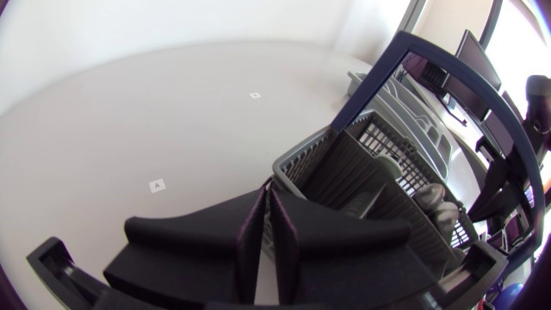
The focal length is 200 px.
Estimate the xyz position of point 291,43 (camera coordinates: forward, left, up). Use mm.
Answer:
(646, -87, 353)

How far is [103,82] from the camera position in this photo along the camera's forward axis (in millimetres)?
284

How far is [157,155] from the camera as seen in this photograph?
0.22 m

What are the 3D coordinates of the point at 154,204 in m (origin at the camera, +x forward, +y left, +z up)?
(0.179, 0.123, -0.070)

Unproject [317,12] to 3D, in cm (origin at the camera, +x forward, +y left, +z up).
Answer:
(61.7, -19.1, 49.1)

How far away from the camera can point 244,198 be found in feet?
0.28

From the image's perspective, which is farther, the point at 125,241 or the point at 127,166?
the point at 127,166

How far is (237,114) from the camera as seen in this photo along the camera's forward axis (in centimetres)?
30.8

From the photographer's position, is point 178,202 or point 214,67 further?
point 214,67

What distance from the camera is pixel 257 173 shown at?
24.3 centimetres

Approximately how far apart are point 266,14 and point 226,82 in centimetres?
33.6

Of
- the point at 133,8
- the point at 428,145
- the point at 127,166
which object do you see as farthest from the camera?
the point at 428,145

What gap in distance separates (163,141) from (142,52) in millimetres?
329

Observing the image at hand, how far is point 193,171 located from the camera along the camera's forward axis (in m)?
0.22

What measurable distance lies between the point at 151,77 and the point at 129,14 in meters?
0.19

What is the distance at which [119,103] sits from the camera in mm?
259

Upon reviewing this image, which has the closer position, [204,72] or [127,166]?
[127,166]

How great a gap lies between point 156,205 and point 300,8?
0.71 metres

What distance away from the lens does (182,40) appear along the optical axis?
0.45 m

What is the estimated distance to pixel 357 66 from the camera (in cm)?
68.4

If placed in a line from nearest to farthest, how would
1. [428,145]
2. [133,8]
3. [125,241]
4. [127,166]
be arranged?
[125,241], [127,166], [133,8], [428,145]

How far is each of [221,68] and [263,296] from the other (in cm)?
41.1

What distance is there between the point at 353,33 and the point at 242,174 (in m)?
0.95
